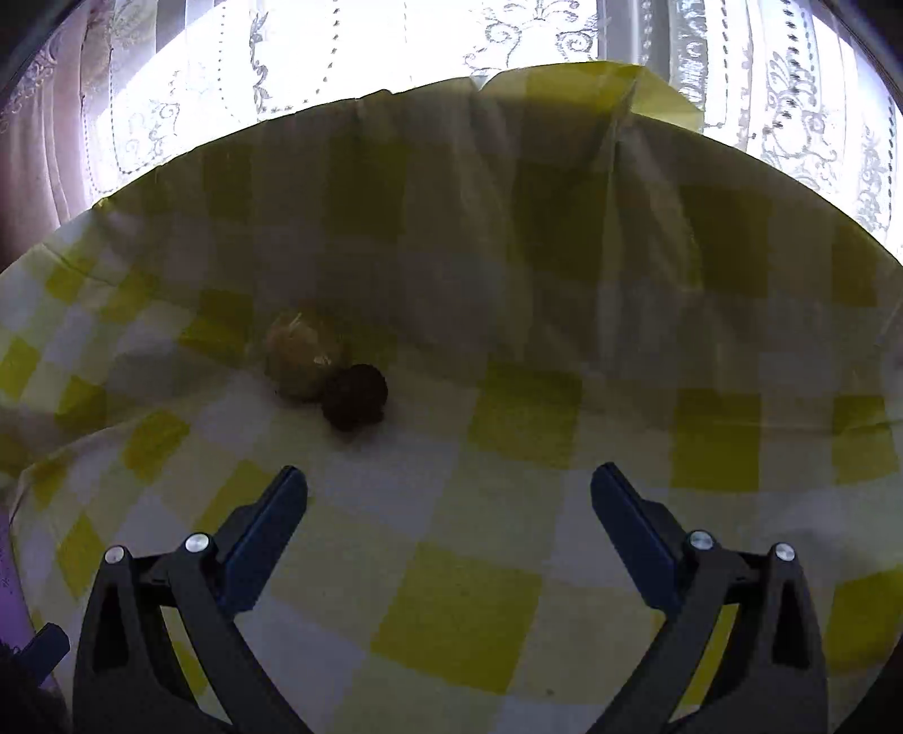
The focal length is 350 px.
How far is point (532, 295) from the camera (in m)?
0.180
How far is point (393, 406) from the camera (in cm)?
20.0
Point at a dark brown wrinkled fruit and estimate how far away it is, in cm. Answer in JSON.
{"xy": [355, 396], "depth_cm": 17.9}
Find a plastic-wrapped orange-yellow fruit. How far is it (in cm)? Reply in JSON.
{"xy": [305, 353], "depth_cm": 19.5}
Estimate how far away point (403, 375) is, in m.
0.211
